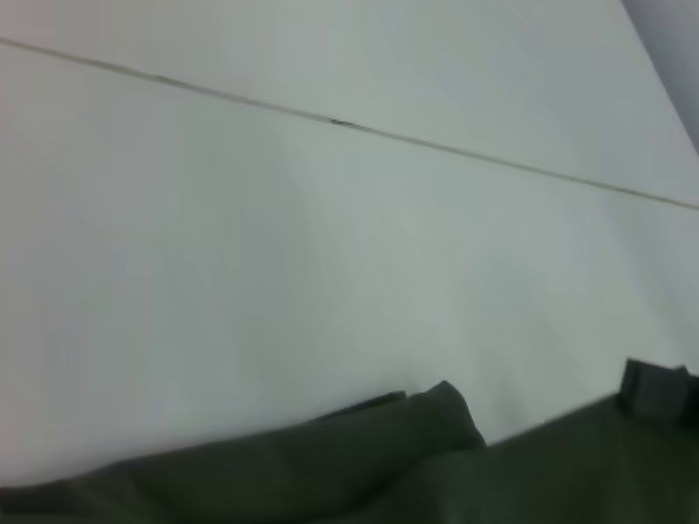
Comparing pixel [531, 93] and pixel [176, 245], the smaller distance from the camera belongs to pixel [176, 245].
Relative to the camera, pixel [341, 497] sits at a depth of 14.4 inches.
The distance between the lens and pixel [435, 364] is 17.9 inches.
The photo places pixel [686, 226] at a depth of 30.1 inches.
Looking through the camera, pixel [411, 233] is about 19.6 inches away.
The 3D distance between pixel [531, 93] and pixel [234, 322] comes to 14.6 inches.
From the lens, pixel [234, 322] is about 15.0 inches away.
